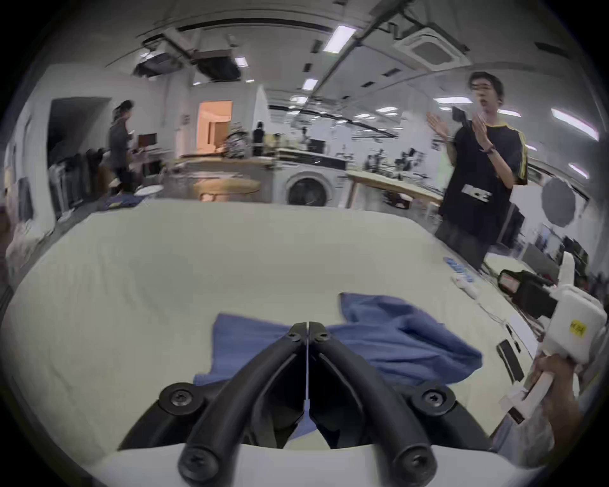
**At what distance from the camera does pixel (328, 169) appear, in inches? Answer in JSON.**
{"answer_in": 54}

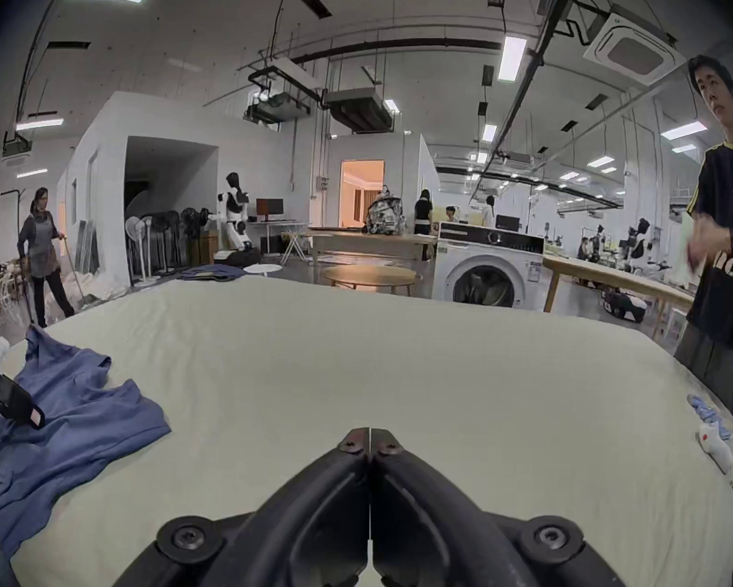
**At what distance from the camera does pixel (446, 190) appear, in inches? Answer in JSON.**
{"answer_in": 299}

